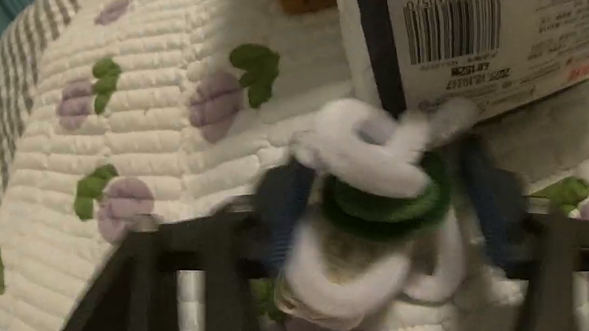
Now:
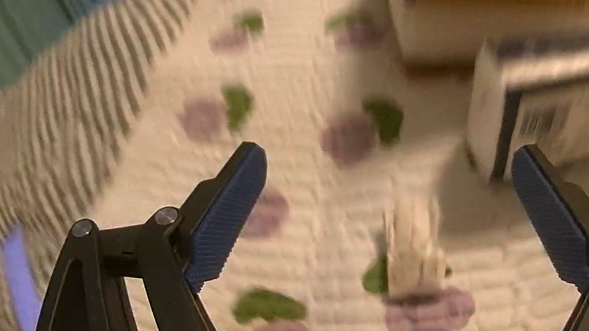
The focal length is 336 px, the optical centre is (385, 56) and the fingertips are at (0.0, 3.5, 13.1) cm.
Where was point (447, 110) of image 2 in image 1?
[336, 51]
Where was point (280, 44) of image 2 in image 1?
[156, 4]
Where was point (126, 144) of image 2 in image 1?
[19, 144]
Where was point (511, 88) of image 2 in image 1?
out of view
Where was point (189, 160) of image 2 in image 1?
[63, 153]
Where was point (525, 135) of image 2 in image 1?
[426, 65]
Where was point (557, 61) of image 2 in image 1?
out of view
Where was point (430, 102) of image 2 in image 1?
[314, 45]
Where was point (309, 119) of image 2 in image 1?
[175, 84]
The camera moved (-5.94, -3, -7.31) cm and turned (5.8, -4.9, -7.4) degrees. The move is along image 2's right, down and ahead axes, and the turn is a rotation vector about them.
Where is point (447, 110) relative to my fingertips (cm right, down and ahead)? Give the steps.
In image 1: (336, 51)
Lens distortion: small
Without the rotation = (336, 51) rotated by (-5.8, 4.9, 7.4) degrees = (364, 81)
Parallax in x = 364 − 447 = -83 px
Pixels from centre = 364 − 385 = -21 px
Depth = (focal length × move right − pixels from centre × move ahead) ÷ parallax = (336 × (-5.94) − (-21) × (-7.31)) ÷ (-83) = (-1995.84 − 153.51) ÷ (-83) = -2149.35 ÷ (-83) = 25.9 cm
Right of the camera ≈ 4.9 cm
Down from the camera ≈ 4.3 cm
From the fingertips = (right, down, depth) − fingertips = (4.9, 4.3, 25.9) − (0.0, 3.5, 13.1) = (4.9, 0.8, 12.8) cm
Between the fingers? no
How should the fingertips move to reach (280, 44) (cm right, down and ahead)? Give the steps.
In image 1: (156, 4)
Lens distortion: too large to triangulate
Depth ≈ 31.9 cm
Right of the camera ≈ -10.3 cm
Down from the camera ≈ -1.2 cm
From the fingertips = (right, down, depth) − fingertips = (-10.3, -1.2, 31.9) − (0.0, 3.5, 13.1) = (-10.3, -4.7, 18.8) cm
Between the fingers? no
